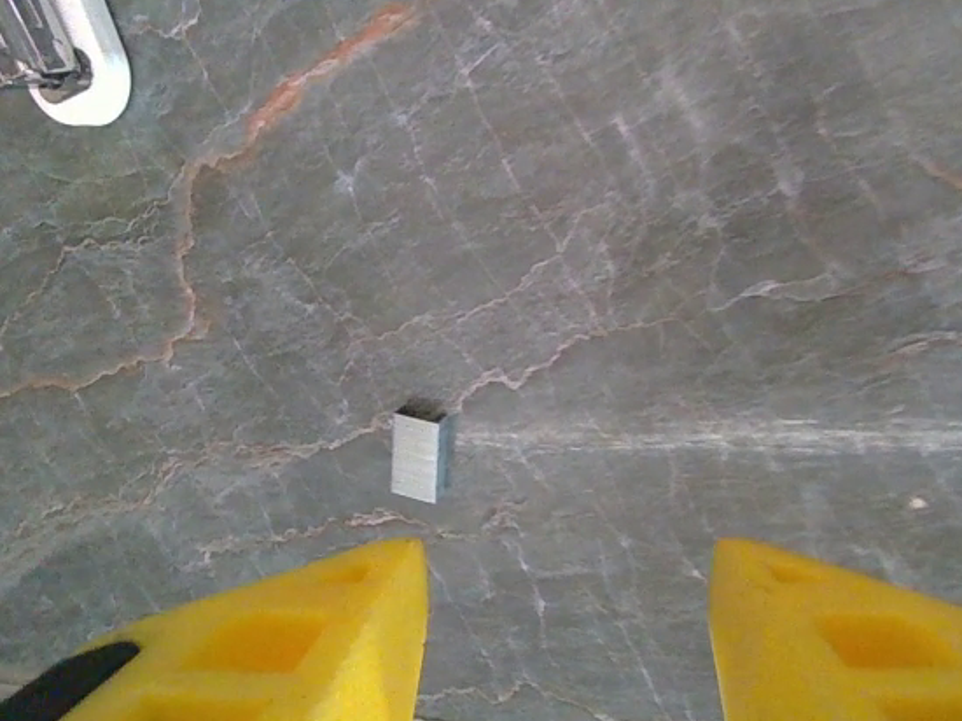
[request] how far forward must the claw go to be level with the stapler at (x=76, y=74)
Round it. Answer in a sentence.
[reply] The gripper's remaining advance to be level with the stapler at (x=76, y=74) is 4 inches.
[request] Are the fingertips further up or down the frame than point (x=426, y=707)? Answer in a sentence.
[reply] In the frame, the fingertips appear further up.
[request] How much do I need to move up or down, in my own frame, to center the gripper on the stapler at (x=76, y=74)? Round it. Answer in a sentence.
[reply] To bring the jaws onto the stapler at (x=76, y=74) vertically in the wrist view, the gripper should travel 2 inches up.
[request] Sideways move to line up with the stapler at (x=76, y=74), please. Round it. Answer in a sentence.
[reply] The lateral offset of the stapler at (x=76, y=74) from the gripper fingertips is 5 inches left.
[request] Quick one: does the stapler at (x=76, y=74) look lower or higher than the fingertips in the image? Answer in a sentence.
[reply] The stapler at (x=76, y=74) is higher in the image.
